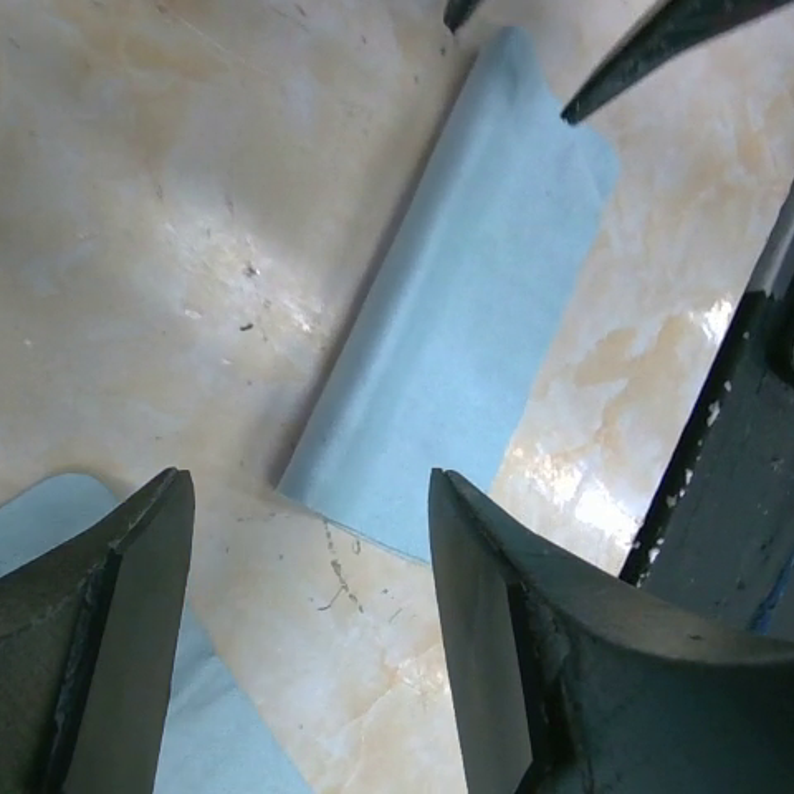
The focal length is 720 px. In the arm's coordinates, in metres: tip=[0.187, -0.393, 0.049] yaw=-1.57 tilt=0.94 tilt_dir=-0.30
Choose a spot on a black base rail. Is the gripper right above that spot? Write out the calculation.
Black base rail: at (770, 480)
Spot straight below the gripper: (255, 474)
Error right in the image ~ 0.197 m
Error up in the image ~ -0.008 m
Image right, in the arm's axes = (cos(yaw), sin(yaw)) = (cos(-1.57), sin(-1.57)) = (0.001, -1.000)
Image up, in the arm's axes = (-sin(yaw), cos(yaw)) = (1.000, 0.001)
Move = error right * image right + error up * image up = 0.197 * (0.001, -1.000) + (-0.008) * (1.000, 0.001) = (-0.008, -0.197) m
New position = tip + move = (0.187, -0.393) + (-0.008, -0.197) = (0.179, -0.590) m
Distance to move = sqrt((-0.008)**2 + (-0.197)**2) = 0.197 m
Lined up (within 0.02 m)? 0.197 >= 0.02, so no
